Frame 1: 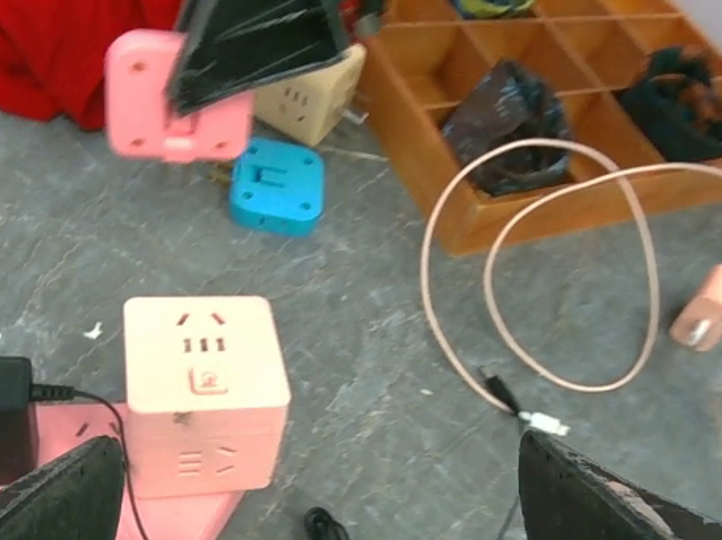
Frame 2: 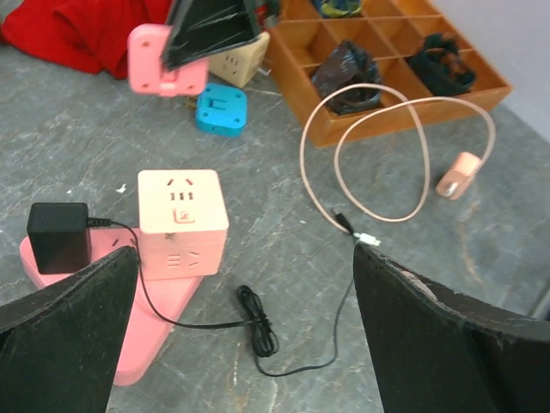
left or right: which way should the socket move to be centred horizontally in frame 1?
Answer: right
